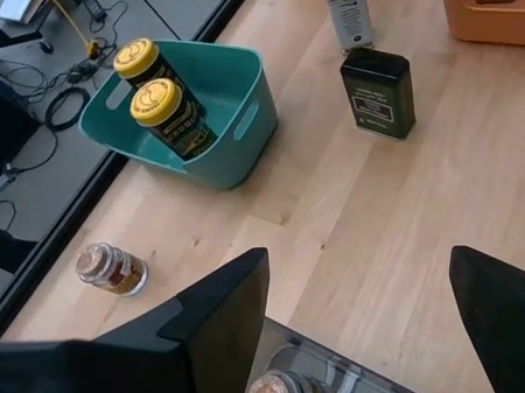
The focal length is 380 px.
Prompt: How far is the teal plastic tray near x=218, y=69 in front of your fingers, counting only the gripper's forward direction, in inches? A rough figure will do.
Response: ~15 in

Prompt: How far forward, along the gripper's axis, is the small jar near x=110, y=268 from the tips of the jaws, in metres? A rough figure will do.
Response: ~0.21 m

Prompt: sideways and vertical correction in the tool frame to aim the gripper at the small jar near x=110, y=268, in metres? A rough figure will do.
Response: Left: 0.21 m and down: 0.13 m

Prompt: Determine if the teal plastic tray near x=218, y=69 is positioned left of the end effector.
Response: Yep

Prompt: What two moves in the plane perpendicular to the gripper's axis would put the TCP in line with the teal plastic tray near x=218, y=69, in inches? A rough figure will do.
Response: Left: 5 in and up: 2 in

